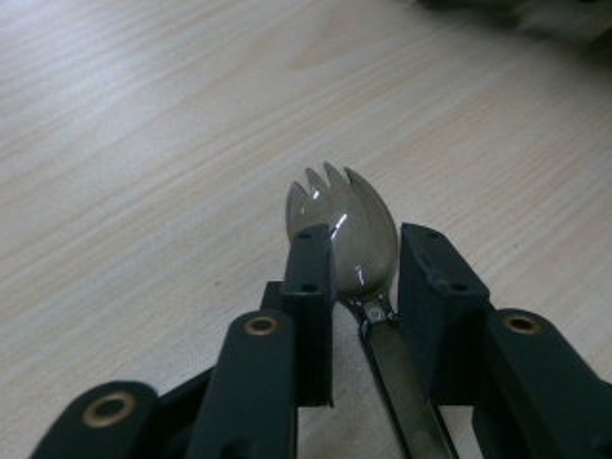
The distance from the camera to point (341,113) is 148 mm.
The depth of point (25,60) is 172 mm.
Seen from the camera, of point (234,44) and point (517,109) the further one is point (234,44).
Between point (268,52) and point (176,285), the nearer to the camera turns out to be point (176,285).
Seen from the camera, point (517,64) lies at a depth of 156 mm.
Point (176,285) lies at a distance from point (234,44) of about 103 mm.
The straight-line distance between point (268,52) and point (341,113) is 44 mm.
